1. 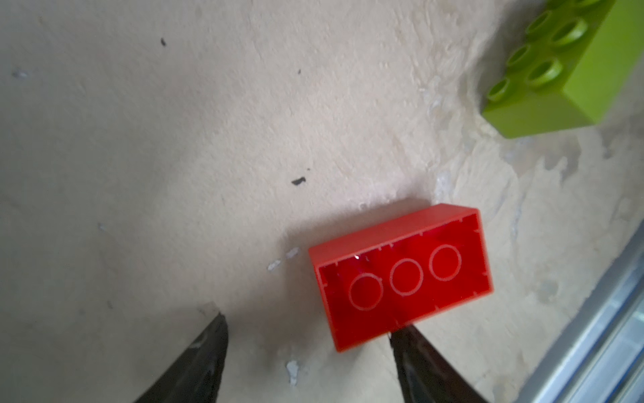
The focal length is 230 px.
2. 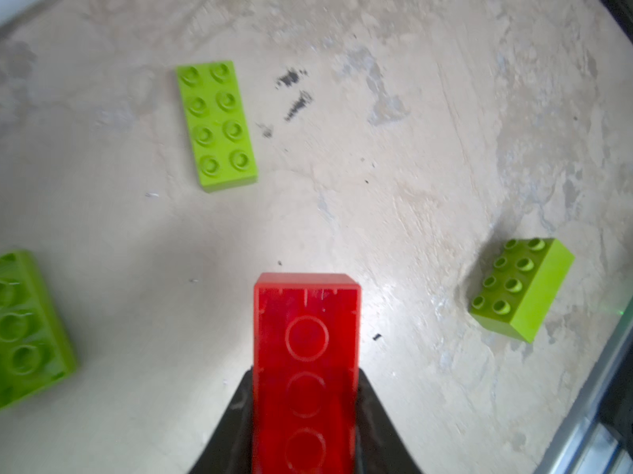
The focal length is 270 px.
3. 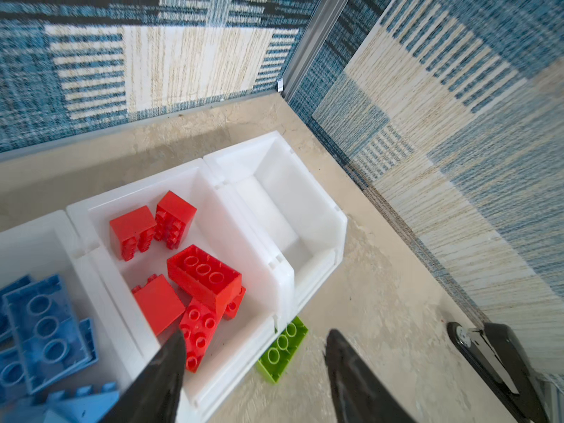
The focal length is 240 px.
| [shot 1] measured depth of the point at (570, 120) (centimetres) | 8.3 |
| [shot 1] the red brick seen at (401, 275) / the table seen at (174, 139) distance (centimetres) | 10.1 |
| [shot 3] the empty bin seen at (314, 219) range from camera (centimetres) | 32.3 |
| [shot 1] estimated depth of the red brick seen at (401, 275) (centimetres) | 8.6 |
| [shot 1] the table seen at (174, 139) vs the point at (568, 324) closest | table seen at (174, 139) |
